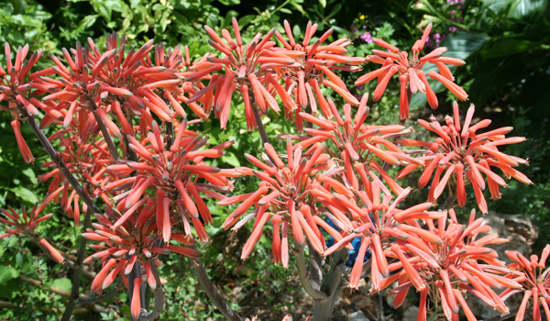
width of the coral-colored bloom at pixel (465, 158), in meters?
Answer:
0.108 m
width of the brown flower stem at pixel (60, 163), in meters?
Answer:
0.007 m
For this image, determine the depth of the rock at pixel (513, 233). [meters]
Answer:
1.045 m
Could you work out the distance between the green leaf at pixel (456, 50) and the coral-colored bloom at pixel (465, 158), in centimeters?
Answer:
75.3 cm
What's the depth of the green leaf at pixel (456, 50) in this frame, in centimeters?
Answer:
130.2 cm
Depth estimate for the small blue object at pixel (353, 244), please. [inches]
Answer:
36.3 in
